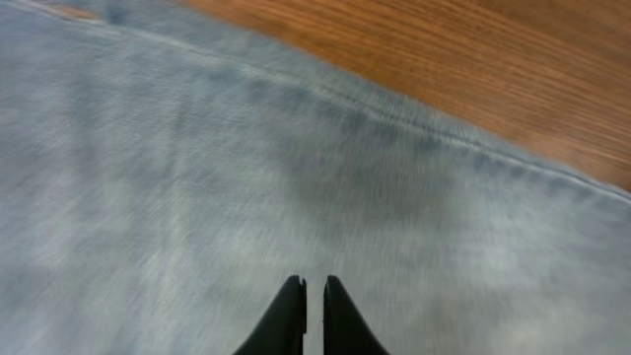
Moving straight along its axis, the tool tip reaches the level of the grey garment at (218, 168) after 0.04 meters.
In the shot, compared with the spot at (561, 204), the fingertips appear lower.
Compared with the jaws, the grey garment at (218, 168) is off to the left.
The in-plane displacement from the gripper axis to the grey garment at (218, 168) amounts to 0.04 meters left and 0.02 meters up.
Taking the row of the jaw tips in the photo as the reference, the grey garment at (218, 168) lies above it.
